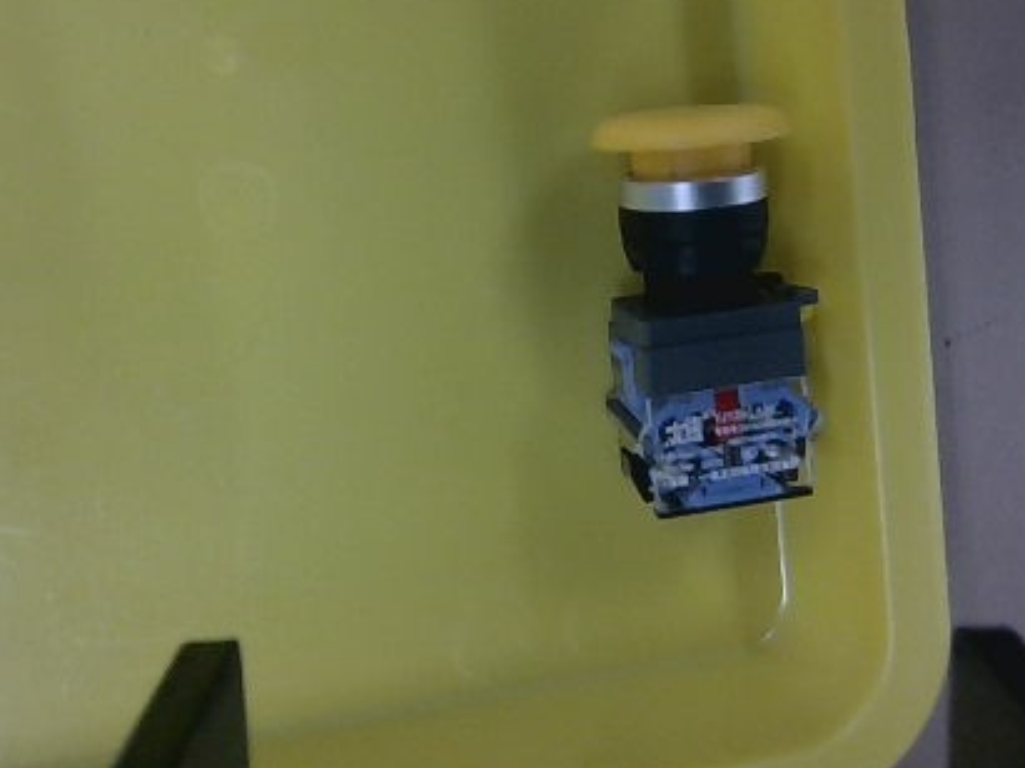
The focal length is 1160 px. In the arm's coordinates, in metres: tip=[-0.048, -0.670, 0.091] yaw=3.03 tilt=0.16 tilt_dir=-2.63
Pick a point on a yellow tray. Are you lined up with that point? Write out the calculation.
Yellow tray: pixel (180, 6)
Where the gripper would land: (506, 506)
Error right in the picture ≈ -0.064 m
Error up in the picture ≈ 0.106 m
Picture right, in the arm's axes = (cos(yaw), sin(yaw)) = (cos(3.03), sin(3.03)) = (-0.994, 0.111)
Picture up, in the arm's axes = (-sin(yaw), cos(yaw)) = (-0.111, -0.994)
Move = error right · picture right + error up · picture up = -0.064 · (-0.994, 0.111) + 0.106 · (-0.111, -0.994) = (0.052, -0.112) m
New position = tip + move = (-0.048, -0.670) + (0.052, -0.112) = (0.004, -0.782) m
Distance to move = √(0.052² + (-0.112)²) = 0.123 m
Lined up (within 0.02 m)? 0.123 ≥ 0.02, so no
